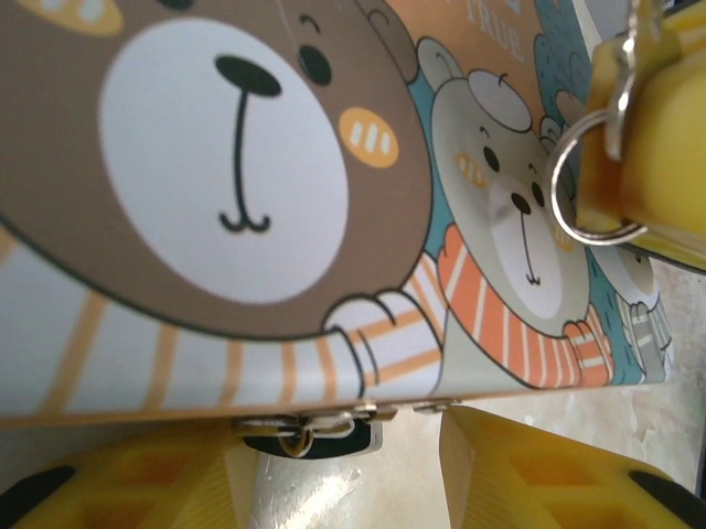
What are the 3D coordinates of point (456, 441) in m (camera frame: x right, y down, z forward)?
(0.021, 0.033, 0.081)

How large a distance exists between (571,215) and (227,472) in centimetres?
6.7

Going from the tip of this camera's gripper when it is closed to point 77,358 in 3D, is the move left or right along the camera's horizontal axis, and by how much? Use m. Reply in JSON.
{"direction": "left", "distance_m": 0.017}

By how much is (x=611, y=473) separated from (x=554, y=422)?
5.89 inches

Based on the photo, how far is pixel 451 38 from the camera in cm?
7.0

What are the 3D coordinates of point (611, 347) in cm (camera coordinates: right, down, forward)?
(4.6, 1.4, 7.5)

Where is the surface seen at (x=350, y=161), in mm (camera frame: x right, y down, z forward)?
(0, -11, 46)

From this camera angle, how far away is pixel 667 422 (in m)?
0.286

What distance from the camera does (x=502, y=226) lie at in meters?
0.061

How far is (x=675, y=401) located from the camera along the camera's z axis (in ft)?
1.009

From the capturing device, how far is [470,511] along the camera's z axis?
73mm

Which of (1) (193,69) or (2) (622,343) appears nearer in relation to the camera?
(1) (193,69)

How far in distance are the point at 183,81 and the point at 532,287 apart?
0.051 m

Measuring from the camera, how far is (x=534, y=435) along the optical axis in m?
0.075

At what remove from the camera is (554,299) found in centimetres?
6.6

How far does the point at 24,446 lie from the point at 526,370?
0.087m

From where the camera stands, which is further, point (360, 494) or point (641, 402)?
point (641, 402)

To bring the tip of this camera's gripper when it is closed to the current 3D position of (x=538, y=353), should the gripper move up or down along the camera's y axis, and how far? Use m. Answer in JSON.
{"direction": "up", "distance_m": 0.023}

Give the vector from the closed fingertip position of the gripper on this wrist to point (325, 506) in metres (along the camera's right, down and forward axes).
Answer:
(-0.006, 0.028, 0.019)

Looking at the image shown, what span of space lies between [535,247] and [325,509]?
0.289ft

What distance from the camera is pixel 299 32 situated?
0.155 feet

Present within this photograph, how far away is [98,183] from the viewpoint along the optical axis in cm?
3.0

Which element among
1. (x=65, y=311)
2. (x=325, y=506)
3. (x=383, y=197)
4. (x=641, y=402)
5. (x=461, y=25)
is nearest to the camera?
(x=65, y=311)

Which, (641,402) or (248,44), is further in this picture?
(641,402)

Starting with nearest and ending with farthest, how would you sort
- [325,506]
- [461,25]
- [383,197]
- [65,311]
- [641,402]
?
1. [65,311]
2. [383,197]
3. [461,25]
4. [325,506]
5. [641,402]

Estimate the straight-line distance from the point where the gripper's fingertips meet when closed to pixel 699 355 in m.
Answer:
0.430

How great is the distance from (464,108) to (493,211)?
17 mm
